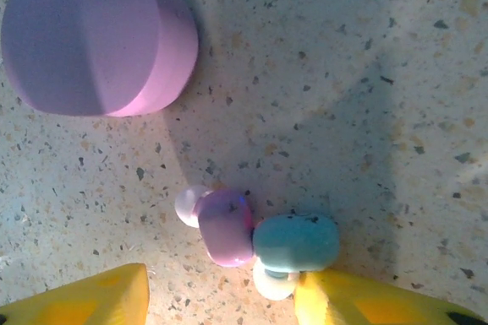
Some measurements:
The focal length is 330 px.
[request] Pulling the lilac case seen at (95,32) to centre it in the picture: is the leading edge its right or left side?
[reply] right
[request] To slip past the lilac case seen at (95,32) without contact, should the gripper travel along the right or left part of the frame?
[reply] right
